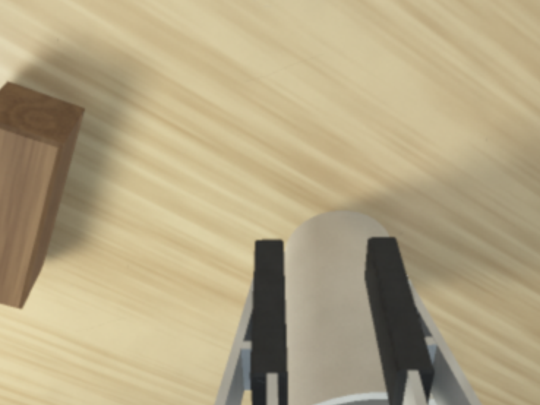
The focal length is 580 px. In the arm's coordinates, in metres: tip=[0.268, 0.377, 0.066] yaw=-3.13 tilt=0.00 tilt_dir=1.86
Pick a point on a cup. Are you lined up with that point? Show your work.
Cup: at (340, 367)
Spot straight below the gripper: (301, 64)
Error right in the image: about 0.008 m
Error up in the image: about -0.061 m
Image right, in the arm's axes = (cos(yaw), sin(yaw)) = (cos(-3.13), sin(-3.13)) = (-1.000, -0.012)
Image up, in the arm's axes = (-sin(yaw), cos(yaw)) = (0.012, -1.000)
Move = error right * image right + error up * image up = 0.008 * (-1.000, -0.012) + (-0.061) * (0.012, -1.000) = (-0.009, 0.061) m
New position = tip + move = (0.268, 0.377) + (-0.009, 0.061) = (0.259, 0.438) m
Distance to move = sqrt((-0.009)^2 + 0.061^2) = 0.062 m
Lined up (within 0.02 m)? 0.062 >= 0.02, so no
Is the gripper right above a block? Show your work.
Block: at (12, 193)
Spot straight below the gripper: (301, 64)
Error right in the image: about -0.109 m
Error up in the image: about -0.036 m
Image right, in the arm's axes = (cos(yaw), sin(yaw)) = (cos(-3.13), sin(-3.13)) = (-1.000, -0.012)
Image up, in the arm's axes = (-sin(yaw), cos(yaw)) = (0.012, -1.000)
Move = error right * image right + error up * image up = -0.109 * (-1.000, -0.012) + (-0.036) * (0.012, -1.000) = (0.109, 0.037) m
New position = tip + move = (0.268, 0.377) + (0.109, 0.037) = (0.377, 0.414) m
Distance to move = sqrt(0.109^2 + 0.037^2) = 0.115 m
Lined up (within 0.02 m)? 0.115 >= 0.02, so no
